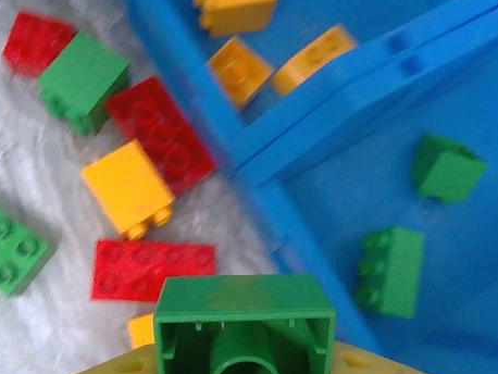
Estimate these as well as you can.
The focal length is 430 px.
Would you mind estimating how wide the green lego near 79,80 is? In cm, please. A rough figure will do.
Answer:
3 cm
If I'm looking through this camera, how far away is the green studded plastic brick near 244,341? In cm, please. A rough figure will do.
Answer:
8 cm
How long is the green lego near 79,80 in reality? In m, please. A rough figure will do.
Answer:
0.05 m
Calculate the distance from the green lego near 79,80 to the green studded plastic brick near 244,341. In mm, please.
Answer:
190 mm
